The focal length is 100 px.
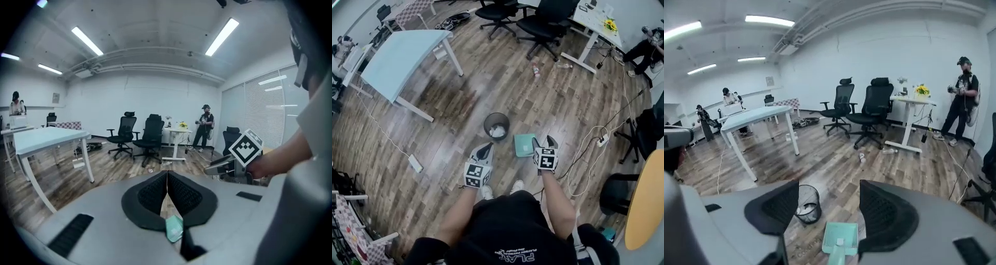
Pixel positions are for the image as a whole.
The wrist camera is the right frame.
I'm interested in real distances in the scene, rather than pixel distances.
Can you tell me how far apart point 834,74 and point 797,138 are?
7.594ft

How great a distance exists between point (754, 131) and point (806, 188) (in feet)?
9.995

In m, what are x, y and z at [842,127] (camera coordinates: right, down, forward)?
(0.251, -0.093, 1.987)

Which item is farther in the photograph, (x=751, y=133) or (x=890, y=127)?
(x=751, y=133)

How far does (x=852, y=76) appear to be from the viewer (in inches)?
98.90

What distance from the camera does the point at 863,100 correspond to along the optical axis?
102.32 inches

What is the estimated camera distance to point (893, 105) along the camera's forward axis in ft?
6.963

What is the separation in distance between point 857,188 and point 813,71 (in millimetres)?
3907

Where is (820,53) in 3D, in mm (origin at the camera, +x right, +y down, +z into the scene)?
(-322, -2760, 2841)

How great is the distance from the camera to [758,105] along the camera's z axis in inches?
177.57

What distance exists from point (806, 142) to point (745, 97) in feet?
15.976

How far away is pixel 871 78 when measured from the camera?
2.202m

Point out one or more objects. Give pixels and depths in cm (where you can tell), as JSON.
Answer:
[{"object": "dustpan", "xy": [841, 240]}, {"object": "trash can", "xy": [809, 204], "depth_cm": 74.7}]

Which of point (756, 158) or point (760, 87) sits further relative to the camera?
point (760, 87)

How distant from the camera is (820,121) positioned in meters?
2.873

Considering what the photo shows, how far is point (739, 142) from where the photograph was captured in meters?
2.036

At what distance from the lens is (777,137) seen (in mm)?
2143

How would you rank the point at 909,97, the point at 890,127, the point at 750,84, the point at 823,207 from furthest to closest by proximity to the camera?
1. the point at 750,84
2. the point at 890,127
3. the point at 909,97
4. the point at 823,207
